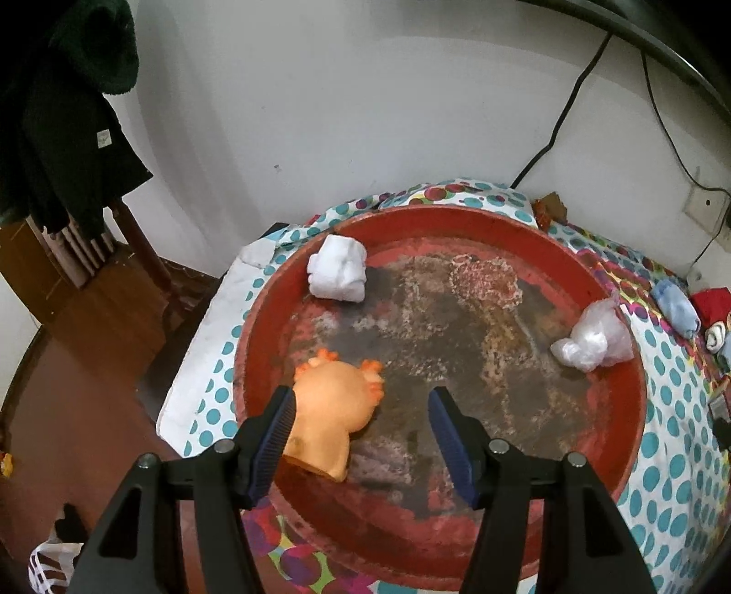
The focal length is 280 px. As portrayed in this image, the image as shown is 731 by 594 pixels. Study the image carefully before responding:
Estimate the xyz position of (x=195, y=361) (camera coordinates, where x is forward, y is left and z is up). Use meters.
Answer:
(0.400, 0.272, -0.076)

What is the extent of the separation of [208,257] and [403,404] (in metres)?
1.046

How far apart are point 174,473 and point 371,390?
0.398 ft

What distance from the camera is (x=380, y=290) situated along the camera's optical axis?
10.21 inches

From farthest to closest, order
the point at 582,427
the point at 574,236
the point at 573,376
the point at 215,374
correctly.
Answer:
the point at 215,374 → the point at 574,236 → the point at 573,376 → the point at 582,427

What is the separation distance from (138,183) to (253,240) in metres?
0.381

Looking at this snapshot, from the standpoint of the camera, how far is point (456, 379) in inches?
7.81

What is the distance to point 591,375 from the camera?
0.180 metres

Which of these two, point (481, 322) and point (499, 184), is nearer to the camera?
point (481, 322)

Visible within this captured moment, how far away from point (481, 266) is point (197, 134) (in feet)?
2.324

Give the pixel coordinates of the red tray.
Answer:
(607, 293)

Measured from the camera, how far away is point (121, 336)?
111.6 centimetres

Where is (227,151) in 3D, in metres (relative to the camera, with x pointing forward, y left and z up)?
(0.520, 0.312, 0.382)

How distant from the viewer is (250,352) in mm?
188

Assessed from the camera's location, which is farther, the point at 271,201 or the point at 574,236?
the point at 271,201

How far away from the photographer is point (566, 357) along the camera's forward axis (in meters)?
0.176

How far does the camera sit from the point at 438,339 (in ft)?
0.729

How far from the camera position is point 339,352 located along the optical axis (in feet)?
0.727
